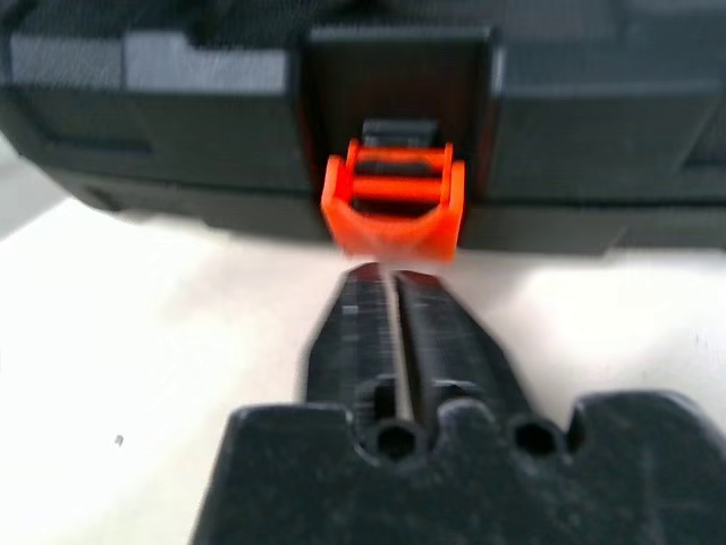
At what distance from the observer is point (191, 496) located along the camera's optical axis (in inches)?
3.92

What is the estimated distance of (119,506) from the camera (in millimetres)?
100

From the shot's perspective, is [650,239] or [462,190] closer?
[462,190]

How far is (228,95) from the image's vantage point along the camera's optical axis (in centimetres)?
8.5

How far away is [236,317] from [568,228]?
0.088 meters

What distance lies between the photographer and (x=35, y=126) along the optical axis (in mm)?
107

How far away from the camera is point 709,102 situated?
7.3 centimetres

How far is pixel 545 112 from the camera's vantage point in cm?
7.8

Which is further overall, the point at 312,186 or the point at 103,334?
the point at 103,334

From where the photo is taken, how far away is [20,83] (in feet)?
0.315

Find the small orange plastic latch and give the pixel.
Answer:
[391,212]

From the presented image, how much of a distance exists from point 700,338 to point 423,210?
0.237 feet

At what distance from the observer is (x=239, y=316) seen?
0.123 m

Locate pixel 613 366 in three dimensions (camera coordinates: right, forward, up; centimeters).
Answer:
(5.9, 10.3, -2.2)

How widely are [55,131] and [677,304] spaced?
0.522 ft

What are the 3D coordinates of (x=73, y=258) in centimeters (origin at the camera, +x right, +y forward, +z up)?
(-9.1, 14.1, 0.4)

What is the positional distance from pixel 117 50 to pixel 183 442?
0.088 meters
